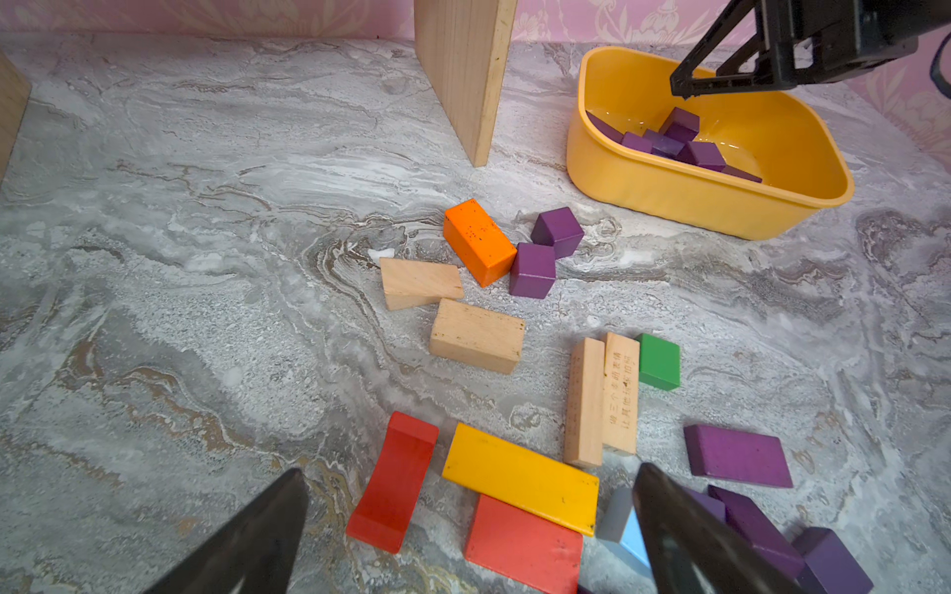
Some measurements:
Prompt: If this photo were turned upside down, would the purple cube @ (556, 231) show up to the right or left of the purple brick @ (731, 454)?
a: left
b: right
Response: b

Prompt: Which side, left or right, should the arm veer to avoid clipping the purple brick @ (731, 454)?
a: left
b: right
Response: a

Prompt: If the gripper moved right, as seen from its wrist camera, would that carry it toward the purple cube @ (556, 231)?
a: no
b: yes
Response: b

